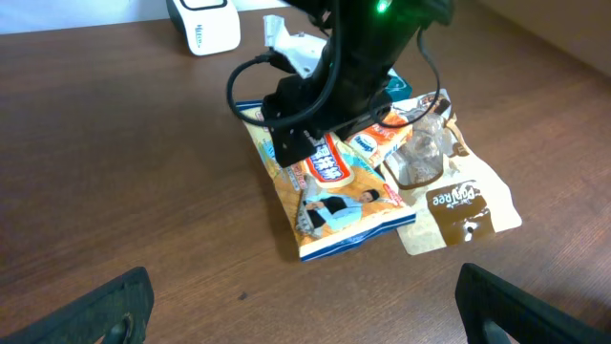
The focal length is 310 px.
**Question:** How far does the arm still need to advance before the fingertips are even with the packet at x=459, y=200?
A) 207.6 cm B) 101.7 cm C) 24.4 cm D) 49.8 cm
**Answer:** C)

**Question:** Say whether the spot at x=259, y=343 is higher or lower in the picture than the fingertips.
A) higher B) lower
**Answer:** B)

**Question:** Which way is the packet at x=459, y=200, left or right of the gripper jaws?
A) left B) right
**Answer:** B)

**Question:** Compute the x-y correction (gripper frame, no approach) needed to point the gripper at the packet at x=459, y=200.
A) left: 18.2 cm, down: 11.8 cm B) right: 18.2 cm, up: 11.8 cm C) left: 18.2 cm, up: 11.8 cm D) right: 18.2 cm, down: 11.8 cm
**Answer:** D)

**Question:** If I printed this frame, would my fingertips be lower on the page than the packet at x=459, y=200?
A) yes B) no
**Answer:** A)

